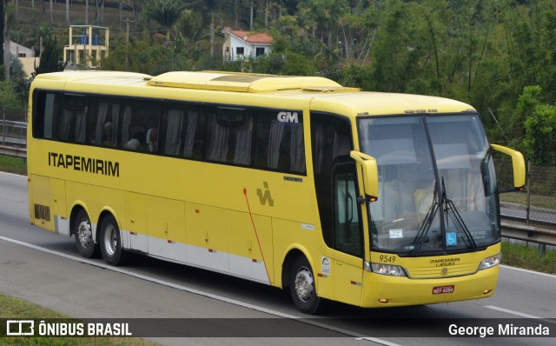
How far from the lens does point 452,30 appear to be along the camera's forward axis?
56562 millimetres

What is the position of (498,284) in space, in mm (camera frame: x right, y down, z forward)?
(3517, 1783, 16844)

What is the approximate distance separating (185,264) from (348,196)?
450cm

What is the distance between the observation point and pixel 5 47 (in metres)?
77.1

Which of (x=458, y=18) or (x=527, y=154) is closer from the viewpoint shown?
(x=527, y=154)

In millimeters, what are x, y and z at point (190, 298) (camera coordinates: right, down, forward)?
(-1290, 1854, 15578)

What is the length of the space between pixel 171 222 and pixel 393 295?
5.26m

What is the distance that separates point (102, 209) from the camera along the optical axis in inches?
743

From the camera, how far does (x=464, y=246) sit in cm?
1323

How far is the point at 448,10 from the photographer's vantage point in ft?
189

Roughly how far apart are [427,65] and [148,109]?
101 feet

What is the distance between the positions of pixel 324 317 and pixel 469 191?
2559 mm

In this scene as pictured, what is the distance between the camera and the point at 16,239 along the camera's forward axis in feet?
70.1

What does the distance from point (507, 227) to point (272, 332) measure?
756 centimetres

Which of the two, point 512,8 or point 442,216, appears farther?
point 512,8

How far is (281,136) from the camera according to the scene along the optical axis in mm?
14727

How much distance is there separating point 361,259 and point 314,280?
3.68 ft

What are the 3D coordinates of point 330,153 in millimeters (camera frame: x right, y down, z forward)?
(685, -255, 13742)

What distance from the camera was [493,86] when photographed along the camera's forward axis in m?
43.4

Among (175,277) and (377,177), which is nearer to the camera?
(377,177)

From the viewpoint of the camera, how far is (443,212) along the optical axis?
1311cm

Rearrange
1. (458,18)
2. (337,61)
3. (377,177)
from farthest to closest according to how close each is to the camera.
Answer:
(337,61)
(458,18)
(377,177)

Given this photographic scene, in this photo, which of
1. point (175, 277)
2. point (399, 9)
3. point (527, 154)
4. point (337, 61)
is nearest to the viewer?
point (175, 277)
